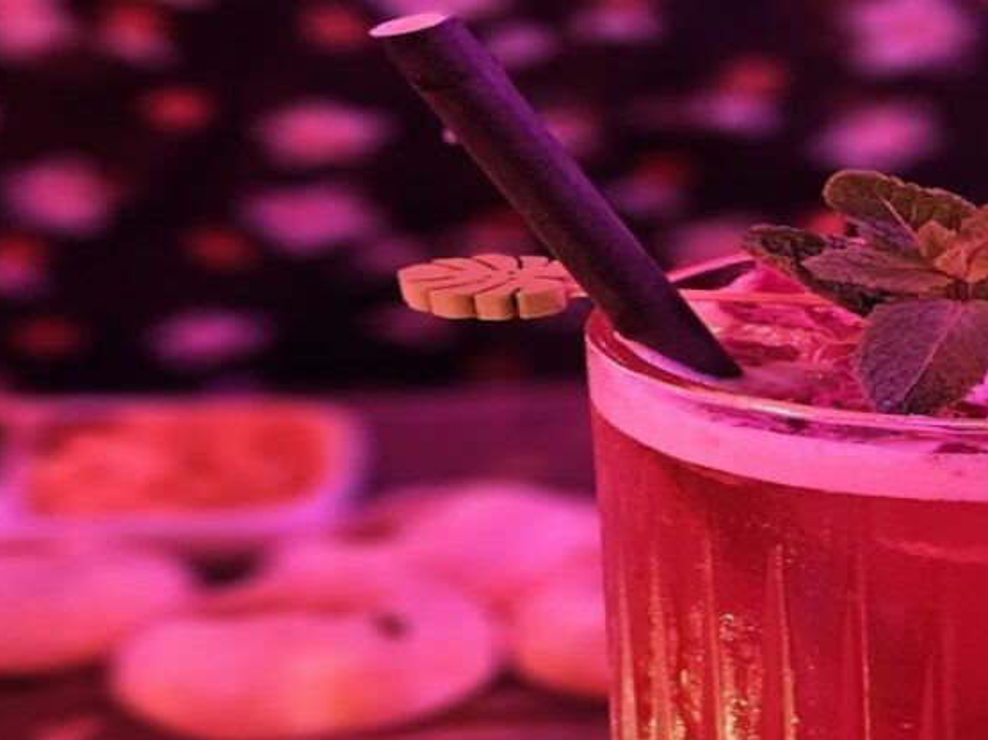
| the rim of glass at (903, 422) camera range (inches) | 11.5 |
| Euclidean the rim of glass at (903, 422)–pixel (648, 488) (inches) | 1.7 |
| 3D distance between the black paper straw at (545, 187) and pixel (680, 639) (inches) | 2.2 |
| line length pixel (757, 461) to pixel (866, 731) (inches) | 1.3 |
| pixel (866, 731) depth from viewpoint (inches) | 12.4 |
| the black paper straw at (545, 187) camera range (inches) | 12.1 |
